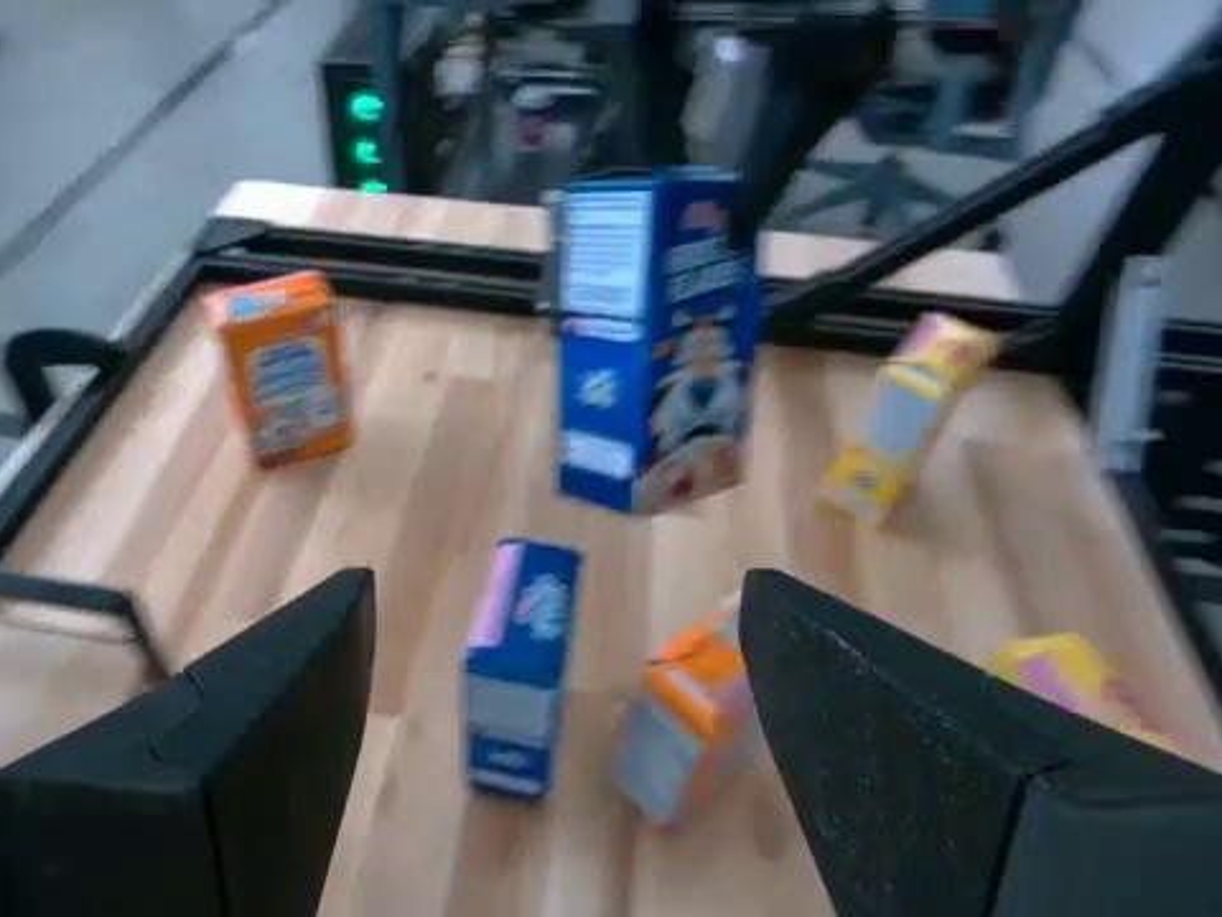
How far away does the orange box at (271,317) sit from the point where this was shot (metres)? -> 0.506 metres
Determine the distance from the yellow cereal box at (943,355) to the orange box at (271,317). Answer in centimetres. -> 40.1 centimetres
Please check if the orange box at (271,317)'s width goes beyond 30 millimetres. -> yes
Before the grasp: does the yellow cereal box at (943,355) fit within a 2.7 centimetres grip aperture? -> no
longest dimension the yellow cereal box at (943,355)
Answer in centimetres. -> 13.8 centimetres
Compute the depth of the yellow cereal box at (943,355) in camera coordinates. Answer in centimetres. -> 47.9 centimetres
